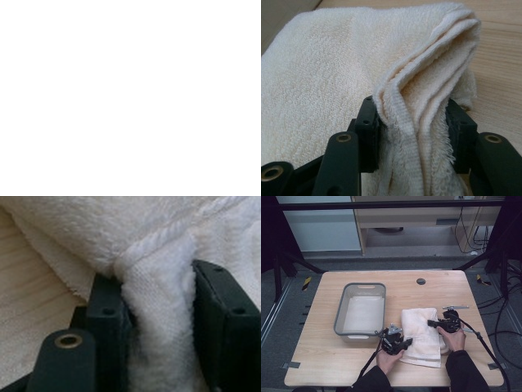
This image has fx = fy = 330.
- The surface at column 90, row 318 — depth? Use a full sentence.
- The range from the camera to the surface at column 90, row 318 is 75mm.
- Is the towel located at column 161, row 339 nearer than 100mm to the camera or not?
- yes
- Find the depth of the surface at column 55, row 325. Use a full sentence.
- The distance from the camera to the surface at column 55, row 325 is 115mm.
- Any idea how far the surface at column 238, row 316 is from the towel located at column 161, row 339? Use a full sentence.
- In the real scene, the surface at column 238, row 316 and the towel located at column 161, row 339 are separated by 21mm, point to point.
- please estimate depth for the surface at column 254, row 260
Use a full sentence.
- The surface at column 254, row 260 has a depth from the camera of 107mm.
